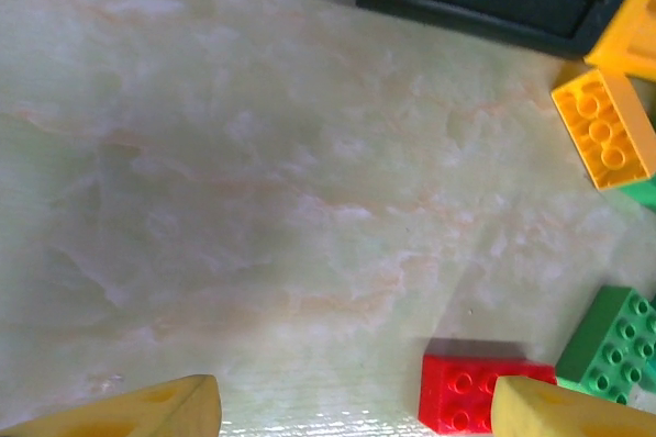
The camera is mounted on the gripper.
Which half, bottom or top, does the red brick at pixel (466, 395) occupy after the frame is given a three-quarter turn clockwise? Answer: top
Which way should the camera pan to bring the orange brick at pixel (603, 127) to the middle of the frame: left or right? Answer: right
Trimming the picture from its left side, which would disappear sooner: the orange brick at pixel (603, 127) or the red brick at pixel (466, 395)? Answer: the red brick
